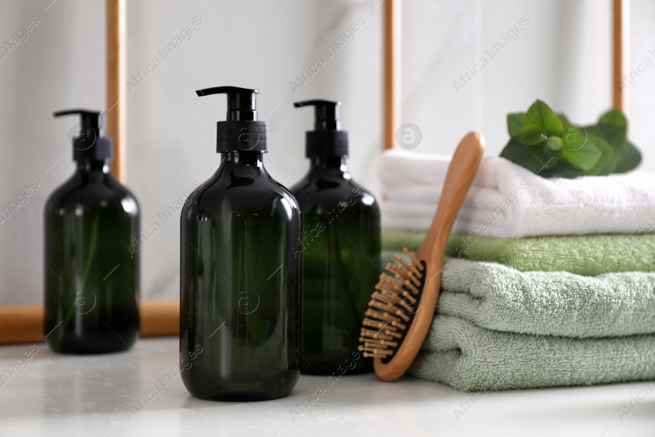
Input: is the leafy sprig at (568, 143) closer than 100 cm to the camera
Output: Yes.
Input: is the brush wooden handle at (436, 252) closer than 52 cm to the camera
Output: No.
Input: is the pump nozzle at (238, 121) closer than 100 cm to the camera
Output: Yes.
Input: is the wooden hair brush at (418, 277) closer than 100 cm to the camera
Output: Yes.
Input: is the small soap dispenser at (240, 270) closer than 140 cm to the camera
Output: Yes.
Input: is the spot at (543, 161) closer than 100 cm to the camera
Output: Yes.
